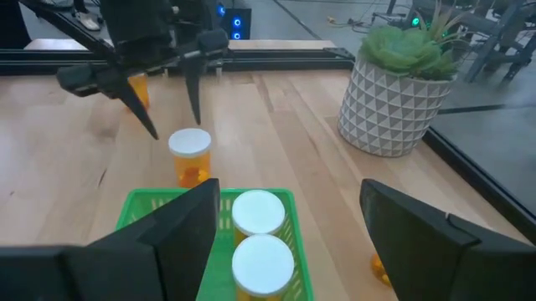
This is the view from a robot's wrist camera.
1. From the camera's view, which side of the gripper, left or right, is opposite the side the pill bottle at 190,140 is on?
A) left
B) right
B
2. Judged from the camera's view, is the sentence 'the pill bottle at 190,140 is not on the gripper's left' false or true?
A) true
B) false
B
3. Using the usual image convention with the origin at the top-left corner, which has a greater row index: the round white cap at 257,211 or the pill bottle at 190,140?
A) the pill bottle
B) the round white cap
B
